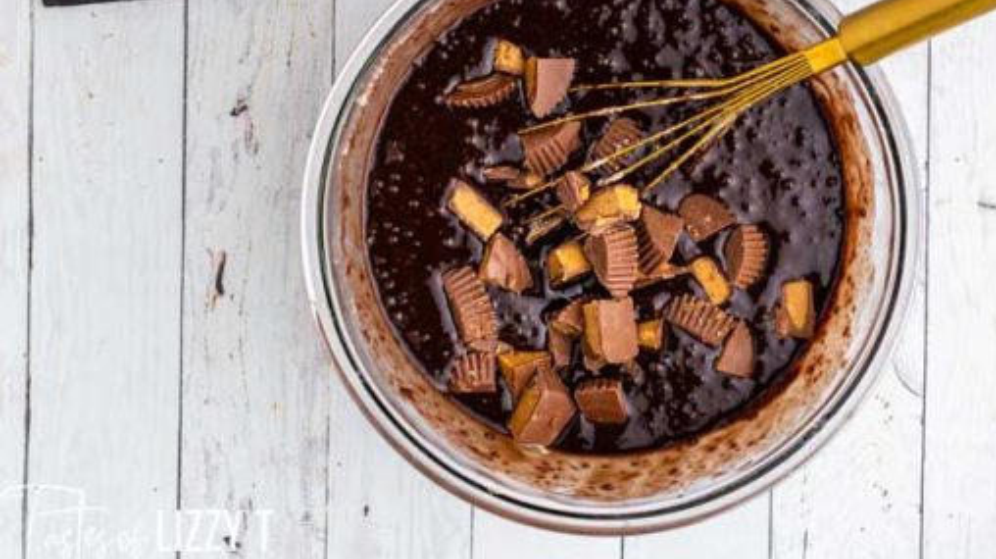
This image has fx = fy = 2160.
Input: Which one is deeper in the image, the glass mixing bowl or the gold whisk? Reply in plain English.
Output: Depth comparison of the gold whisk and the glass mixing bowl: the farther is the glass mixing bowl.
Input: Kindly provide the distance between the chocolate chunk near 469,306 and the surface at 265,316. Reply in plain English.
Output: The surface at 265,316 lies at a distance from the chocolate chunk near 469,306 of about 123 millimeters.
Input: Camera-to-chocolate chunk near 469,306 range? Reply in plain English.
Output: In camera coordinates, the chocolate chunk near 469,306 has a depth of 892 millimeters.
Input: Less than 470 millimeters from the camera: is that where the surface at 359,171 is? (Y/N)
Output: N
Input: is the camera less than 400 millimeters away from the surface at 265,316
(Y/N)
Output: N
